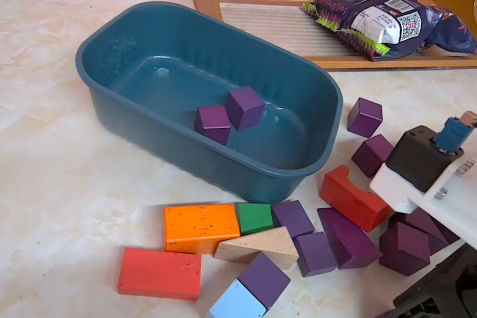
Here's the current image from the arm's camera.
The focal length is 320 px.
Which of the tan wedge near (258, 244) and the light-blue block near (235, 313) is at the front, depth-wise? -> The light-blue block is nearer the lens.
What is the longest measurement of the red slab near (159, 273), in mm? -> It measures roughly 60 mm.
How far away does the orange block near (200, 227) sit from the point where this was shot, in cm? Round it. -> Somewhere near 25 cm.
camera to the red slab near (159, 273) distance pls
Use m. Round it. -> 0.24 m or so.
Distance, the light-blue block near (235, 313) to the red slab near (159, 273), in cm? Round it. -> They're about 6 cm apart.
